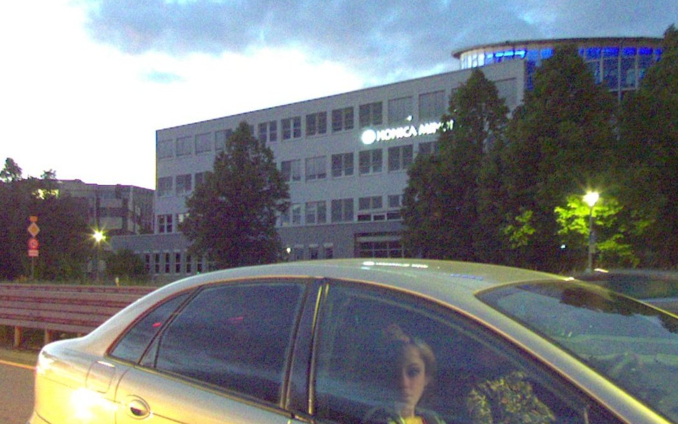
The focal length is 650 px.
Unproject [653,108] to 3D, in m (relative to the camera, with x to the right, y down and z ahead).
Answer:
(14.49, -4.61, 31.68)

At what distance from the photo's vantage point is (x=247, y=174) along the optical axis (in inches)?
1522

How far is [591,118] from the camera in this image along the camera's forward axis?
2975 cm

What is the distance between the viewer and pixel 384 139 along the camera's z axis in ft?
169

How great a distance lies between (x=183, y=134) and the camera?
63.4 meters

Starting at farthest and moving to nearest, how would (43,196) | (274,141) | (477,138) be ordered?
(274,141)
(43,196)
(477,138)

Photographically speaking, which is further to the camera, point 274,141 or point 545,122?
point 274,141

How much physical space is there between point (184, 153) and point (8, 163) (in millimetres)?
17961

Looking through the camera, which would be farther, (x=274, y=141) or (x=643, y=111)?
(x=274, y=141)

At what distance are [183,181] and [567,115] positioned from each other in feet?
137

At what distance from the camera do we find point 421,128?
50047 millimetres

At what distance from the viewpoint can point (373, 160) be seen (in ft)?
170

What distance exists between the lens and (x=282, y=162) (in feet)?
186

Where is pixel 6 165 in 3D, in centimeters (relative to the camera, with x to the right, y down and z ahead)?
(-3328, -458, 6305)

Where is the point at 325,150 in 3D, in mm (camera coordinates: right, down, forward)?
(-1187, -4859, 54358)

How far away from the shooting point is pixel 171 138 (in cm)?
6423

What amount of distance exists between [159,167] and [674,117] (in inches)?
1892

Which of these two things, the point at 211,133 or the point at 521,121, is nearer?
the point at 521,121

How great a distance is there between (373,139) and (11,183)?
36.6m

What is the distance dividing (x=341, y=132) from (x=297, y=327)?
5085 centimetres

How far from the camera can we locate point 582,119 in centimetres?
3051

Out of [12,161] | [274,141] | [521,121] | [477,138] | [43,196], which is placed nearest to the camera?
[521,121]

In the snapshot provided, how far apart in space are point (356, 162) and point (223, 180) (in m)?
16.3
